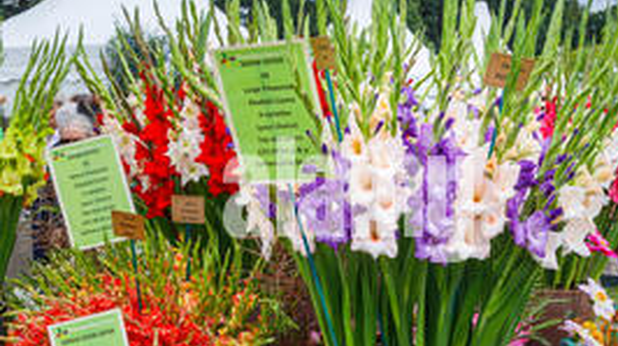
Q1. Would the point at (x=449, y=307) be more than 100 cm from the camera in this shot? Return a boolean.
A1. true

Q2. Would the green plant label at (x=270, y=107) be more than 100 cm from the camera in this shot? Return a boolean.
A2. true

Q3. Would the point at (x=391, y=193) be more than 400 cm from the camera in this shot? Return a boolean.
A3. false

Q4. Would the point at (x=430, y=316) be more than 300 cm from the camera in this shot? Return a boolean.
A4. false

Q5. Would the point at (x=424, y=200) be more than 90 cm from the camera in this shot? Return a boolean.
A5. true

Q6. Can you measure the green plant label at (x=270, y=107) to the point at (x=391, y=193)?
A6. 36.0 cm

